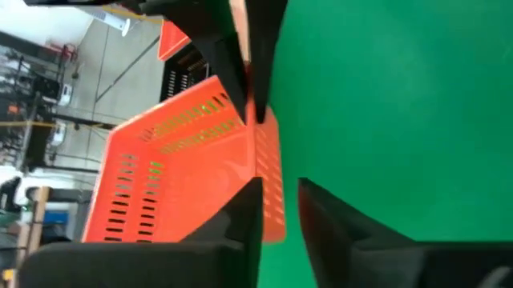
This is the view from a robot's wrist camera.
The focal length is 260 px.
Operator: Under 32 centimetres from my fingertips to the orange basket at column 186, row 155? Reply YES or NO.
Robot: YES
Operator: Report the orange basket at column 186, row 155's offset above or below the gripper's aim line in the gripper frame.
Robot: 3.9 centimetres down
